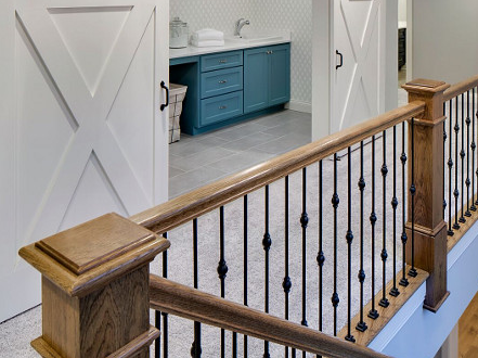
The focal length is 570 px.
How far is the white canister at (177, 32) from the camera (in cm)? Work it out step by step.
Edge pixels: (177, 16), (177, 48)
Physical span ≈ 34.1 cm
Span in pixels = 48 − 16 = 32 px
Depth = focal length × physical span ÷ span in pixels = 570 × 34.1 ÷ 32 = 607.4 cm
